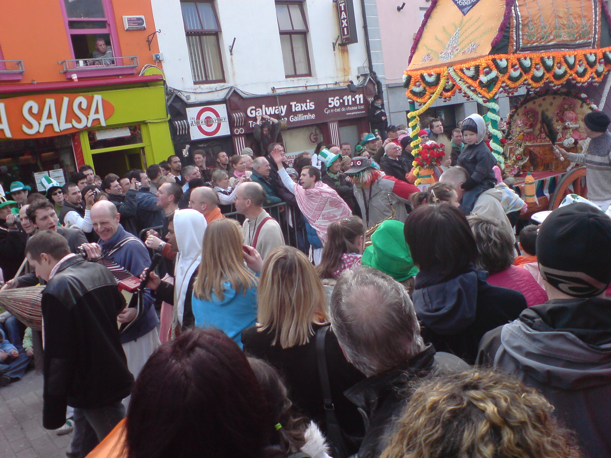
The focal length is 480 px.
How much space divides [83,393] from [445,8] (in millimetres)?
8542

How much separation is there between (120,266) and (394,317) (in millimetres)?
2578

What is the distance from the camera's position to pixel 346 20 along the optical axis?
14.1 meters

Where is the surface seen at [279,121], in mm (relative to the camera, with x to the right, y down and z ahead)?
(-702, -2869, 12836)

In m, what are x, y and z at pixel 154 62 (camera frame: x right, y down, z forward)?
(-3.46, -3.80, 11.02)

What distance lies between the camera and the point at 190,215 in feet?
11.9

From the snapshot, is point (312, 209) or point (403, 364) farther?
point (312, 209)

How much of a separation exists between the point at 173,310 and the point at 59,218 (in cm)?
364

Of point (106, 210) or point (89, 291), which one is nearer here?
point (89, 291)

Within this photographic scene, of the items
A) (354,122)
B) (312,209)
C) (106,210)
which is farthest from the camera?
(354,122)

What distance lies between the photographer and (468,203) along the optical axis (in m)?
5.21

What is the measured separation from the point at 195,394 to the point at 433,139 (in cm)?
1022

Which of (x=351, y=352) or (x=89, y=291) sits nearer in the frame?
(x=351, y=352)

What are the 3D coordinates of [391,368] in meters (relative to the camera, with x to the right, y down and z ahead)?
(0.30, 0.49, 1.68)

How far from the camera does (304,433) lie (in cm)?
152

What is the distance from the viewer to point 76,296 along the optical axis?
2908 mm

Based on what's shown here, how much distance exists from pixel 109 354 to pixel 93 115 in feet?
27.8

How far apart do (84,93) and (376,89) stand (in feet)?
28.4

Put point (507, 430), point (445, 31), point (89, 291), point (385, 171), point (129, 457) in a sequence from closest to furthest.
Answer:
point (507, 430)
point (129, 457)
point (89, 291)
point (385, 171)
point (445, 31)

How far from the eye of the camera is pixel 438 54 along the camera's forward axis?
8500mm

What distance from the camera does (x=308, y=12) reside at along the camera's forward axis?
13727 millimetres

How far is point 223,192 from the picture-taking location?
708 centimetres

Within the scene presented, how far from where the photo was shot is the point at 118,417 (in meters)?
3.12
